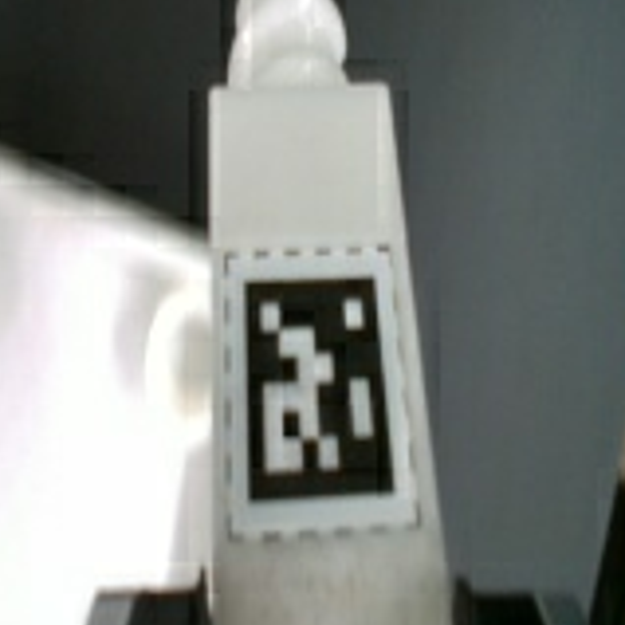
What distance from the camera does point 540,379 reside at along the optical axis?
0.287 metres

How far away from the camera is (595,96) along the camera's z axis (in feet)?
0.919

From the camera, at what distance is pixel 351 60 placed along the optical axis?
25.9 centimetres

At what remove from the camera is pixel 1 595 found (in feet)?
0.828

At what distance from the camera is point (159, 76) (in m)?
0.246

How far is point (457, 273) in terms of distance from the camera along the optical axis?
27.6cm

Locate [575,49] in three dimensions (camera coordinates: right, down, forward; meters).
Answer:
(0.115, -0.065, 0.277)

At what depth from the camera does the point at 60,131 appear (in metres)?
0.241

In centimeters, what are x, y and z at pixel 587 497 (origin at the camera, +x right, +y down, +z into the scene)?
(12.9, 4.9, 29.8)

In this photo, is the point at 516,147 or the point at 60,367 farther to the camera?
the point at 516,147

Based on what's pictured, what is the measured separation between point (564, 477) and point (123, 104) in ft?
0.714

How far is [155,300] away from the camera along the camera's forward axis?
25.2 cm

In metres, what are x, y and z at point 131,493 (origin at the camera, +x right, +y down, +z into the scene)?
(-0.076, 0.043, 0.257)

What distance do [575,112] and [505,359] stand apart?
68 mm

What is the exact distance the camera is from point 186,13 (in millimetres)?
246

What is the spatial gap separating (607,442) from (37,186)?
0.259 meters

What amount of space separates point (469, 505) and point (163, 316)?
5.75 inches

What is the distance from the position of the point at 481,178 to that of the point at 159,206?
0.454 feet

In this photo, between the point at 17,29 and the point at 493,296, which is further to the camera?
the point at 493,296

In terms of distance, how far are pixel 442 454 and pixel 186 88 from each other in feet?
0.470

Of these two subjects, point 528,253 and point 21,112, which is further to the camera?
point 528,253
